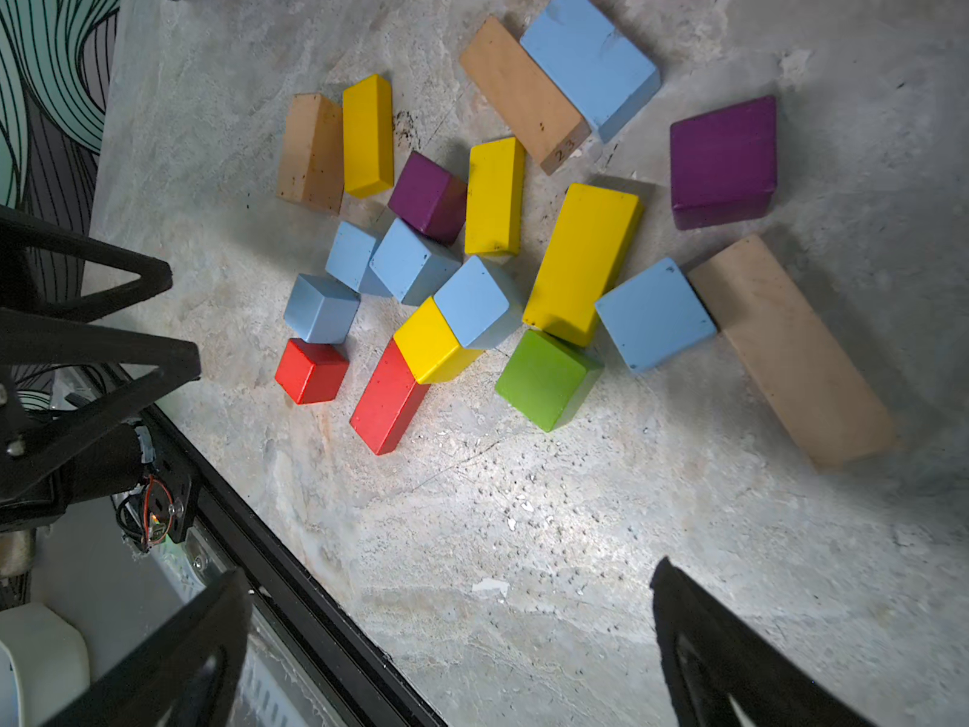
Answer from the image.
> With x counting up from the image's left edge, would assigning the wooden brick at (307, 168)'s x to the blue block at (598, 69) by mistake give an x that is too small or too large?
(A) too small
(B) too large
A
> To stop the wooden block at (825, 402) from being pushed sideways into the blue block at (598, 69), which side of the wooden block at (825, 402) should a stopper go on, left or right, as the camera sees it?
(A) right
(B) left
B
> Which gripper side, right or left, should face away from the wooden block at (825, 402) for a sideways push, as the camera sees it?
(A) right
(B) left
B
